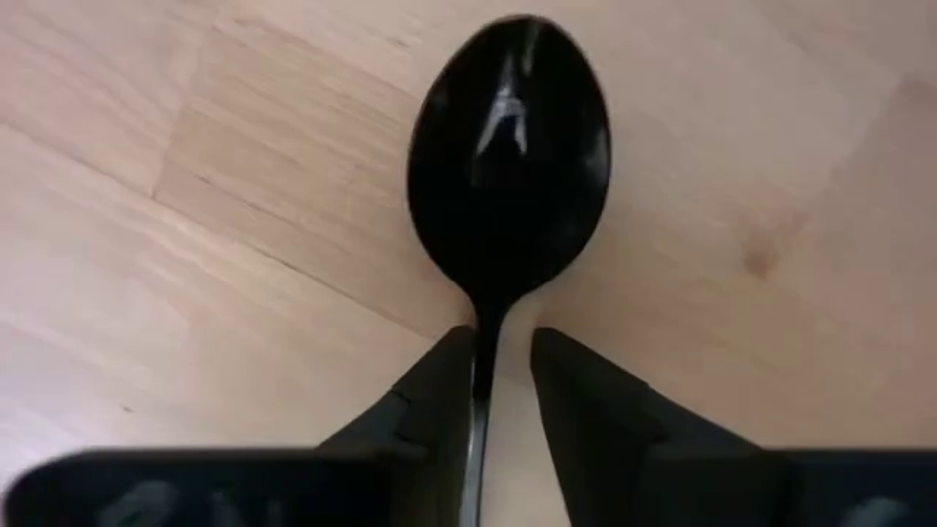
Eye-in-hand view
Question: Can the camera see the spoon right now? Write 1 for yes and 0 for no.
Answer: 1

